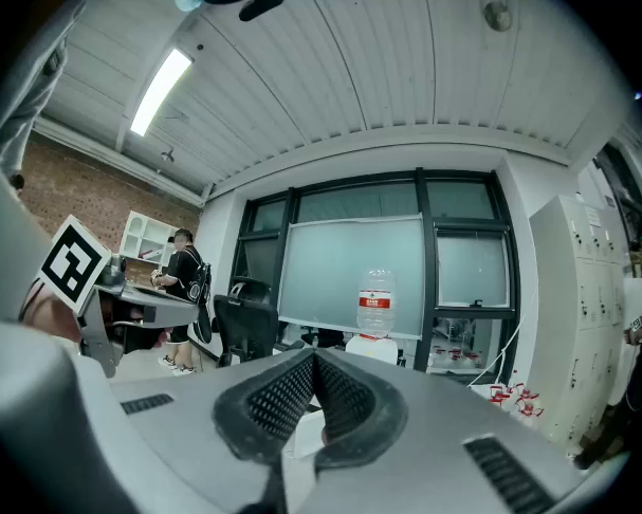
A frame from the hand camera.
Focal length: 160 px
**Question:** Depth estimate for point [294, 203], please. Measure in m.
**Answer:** 2.12 m.

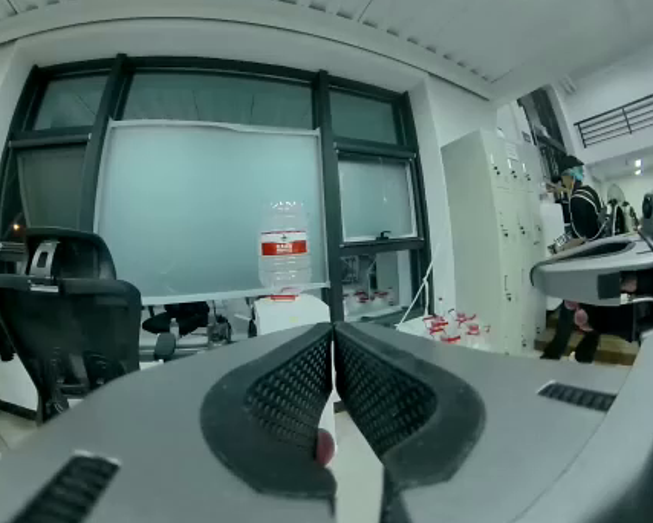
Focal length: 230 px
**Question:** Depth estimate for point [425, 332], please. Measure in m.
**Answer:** 1.51 m.

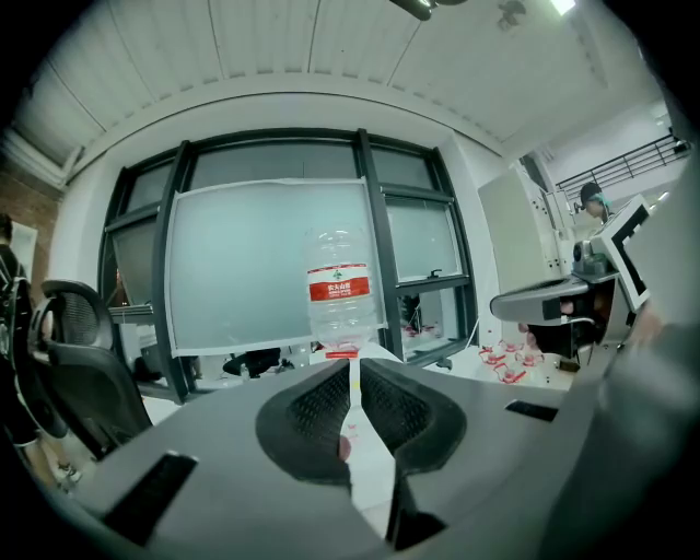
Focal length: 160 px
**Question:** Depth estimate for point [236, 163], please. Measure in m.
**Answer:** 1.06 m.

